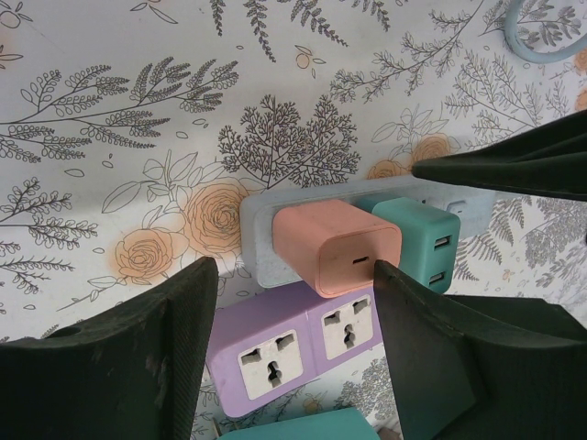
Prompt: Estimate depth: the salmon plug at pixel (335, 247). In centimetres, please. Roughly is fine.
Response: It's about 14 cm away.

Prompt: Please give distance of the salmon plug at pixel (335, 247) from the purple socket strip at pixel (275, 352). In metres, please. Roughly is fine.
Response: They're about 0.08 m apart.

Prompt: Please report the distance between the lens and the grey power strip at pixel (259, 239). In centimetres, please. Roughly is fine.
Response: Estimated at 17 cm.

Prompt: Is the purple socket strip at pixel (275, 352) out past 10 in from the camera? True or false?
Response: false

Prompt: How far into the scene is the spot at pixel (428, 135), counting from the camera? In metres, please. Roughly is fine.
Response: About 0.24 m from the camera.

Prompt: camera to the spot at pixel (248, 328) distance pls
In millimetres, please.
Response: 186 mm, roughly.

